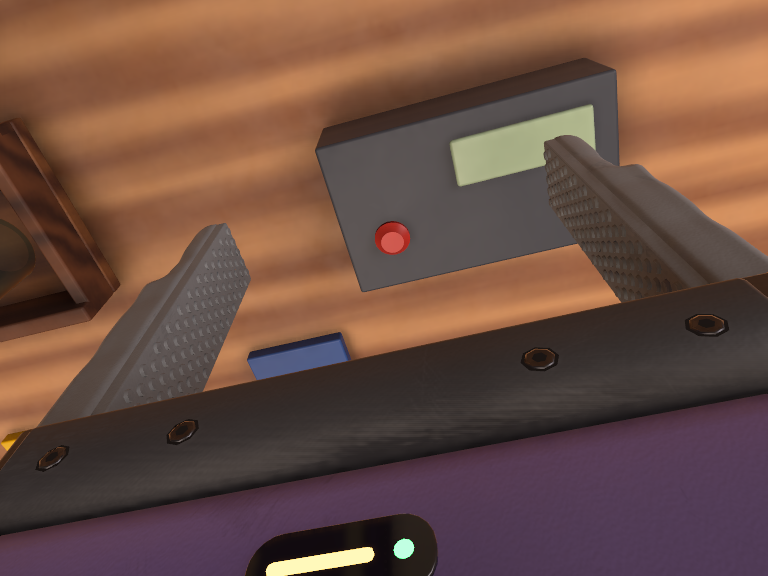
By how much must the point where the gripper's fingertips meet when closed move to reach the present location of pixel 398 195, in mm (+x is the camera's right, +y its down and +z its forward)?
(8, -30, 131)

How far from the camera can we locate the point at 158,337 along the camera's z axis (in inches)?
5.03

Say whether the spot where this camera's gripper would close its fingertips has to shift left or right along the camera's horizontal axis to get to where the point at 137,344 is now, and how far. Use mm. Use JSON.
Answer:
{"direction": "left", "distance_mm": 60}

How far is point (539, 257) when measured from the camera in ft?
1.289

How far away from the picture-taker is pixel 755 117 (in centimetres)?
34.2

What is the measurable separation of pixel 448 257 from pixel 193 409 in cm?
27.0

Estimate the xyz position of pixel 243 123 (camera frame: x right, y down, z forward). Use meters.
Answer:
(-0.091, -0.107, 0.342)

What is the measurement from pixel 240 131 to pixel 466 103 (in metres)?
0.148

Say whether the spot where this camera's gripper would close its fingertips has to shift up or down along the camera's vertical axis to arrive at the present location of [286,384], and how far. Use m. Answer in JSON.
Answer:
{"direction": "down", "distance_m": 0.040}

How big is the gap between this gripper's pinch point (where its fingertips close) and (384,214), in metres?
0.138

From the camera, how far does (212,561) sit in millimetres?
54

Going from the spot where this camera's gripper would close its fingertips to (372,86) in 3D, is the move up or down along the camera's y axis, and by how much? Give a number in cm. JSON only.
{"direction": "up", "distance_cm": 10.1}

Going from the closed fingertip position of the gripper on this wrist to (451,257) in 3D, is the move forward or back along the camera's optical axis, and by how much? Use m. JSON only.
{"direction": "forward", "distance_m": 0.152}

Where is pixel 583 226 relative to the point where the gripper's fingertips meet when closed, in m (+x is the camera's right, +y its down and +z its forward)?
(0.055, 0.009, -0.037)

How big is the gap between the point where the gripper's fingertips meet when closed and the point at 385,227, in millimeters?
137

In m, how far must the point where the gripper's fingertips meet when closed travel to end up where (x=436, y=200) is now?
0.139

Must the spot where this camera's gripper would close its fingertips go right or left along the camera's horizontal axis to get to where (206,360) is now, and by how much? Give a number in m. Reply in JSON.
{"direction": "left", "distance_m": 0.051}

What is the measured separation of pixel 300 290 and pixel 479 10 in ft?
0.743

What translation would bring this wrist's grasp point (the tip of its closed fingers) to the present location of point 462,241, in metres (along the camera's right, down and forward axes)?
(0.048, -0.003, 0.147)

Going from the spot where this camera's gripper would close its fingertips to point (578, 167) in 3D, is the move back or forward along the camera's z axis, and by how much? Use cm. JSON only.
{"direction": "back", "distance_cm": 3.9}
